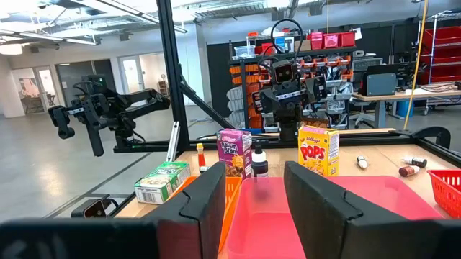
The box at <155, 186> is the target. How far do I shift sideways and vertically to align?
left: 16.7cm / down: 21.8cm
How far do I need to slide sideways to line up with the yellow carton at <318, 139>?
right: 16.4cm
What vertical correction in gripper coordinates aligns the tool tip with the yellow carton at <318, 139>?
down: 12.8cm
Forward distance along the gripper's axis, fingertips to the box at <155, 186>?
30.9cm
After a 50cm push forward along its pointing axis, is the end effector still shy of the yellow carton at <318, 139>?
nope
